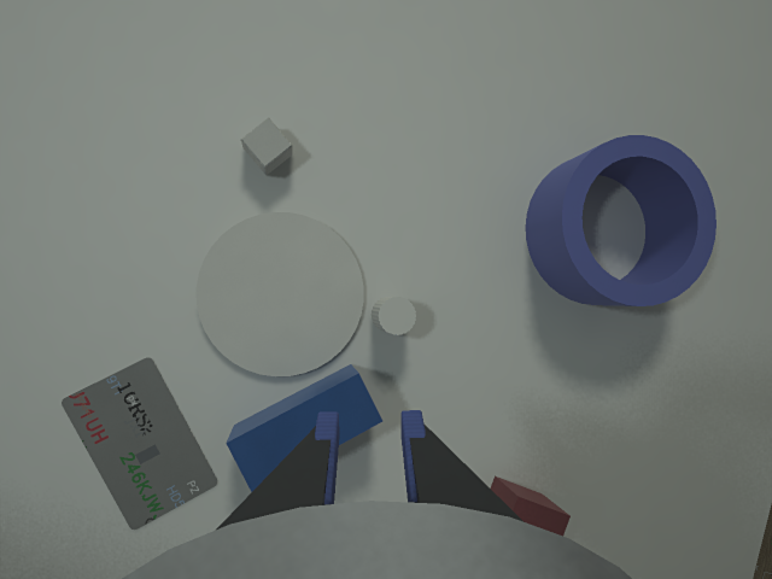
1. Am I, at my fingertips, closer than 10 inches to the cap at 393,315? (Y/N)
Y.
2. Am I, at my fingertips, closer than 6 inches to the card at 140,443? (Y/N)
N.
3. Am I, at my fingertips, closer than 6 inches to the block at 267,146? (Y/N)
N.
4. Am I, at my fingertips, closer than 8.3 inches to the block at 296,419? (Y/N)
Y.
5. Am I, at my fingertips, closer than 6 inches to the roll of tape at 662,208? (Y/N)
N.
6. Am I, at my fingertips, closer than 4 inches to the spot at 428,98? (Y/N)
N.
